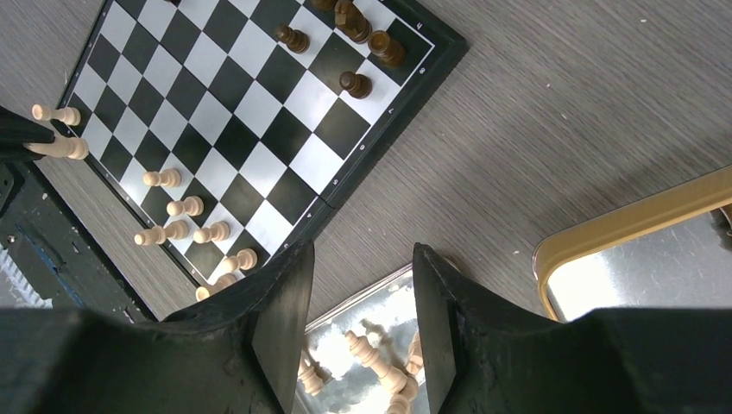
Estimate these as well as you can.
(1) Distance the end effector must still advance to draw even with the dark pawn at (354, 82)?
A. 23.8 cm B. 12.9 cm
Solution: B
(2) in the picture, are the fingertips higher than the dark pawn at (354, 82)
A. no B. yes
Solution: A
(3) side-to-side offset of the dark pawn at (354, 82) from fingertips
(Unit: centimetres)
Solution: left: 0.6 cm
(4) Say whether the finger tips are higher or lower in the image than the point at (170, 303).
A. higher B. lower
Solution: A
